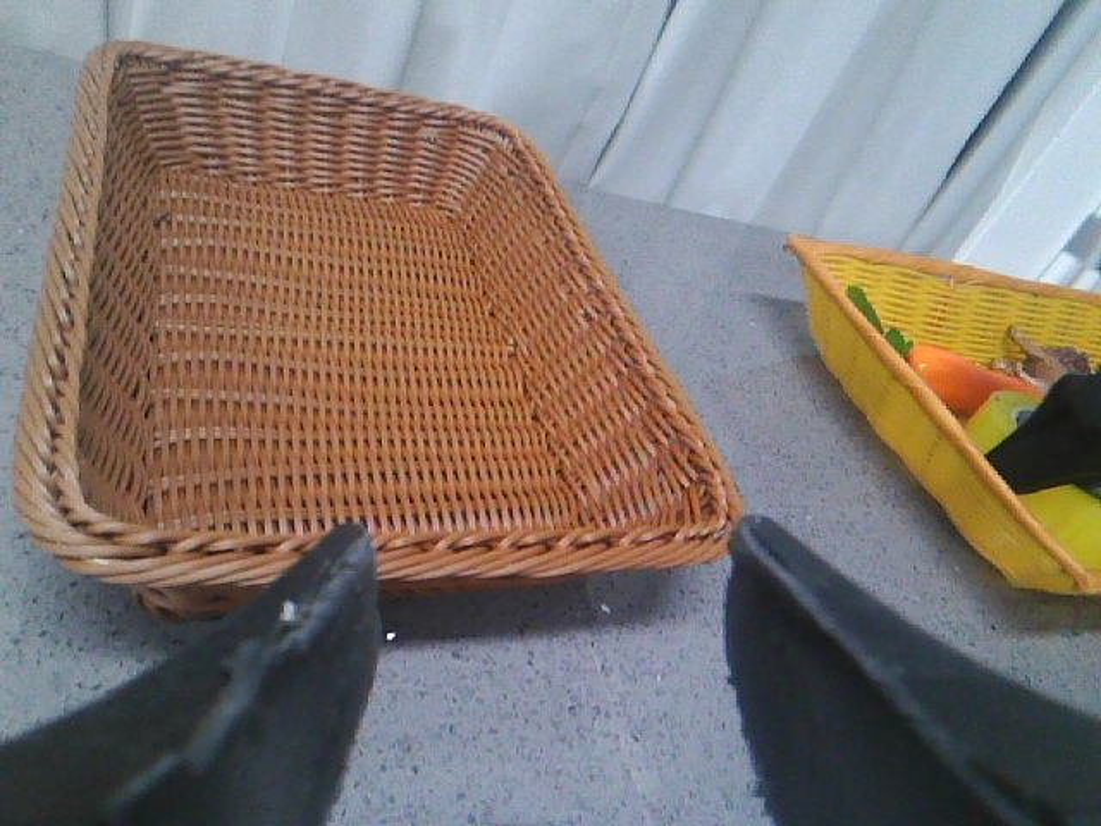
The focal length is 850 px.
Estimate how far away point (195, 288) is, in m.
0.385
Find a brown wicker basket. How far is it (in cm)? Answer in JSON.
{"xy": [344, 345], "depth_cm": 39.5}
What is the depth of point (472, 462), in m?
0.370
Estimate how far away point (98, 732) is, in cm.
6.2
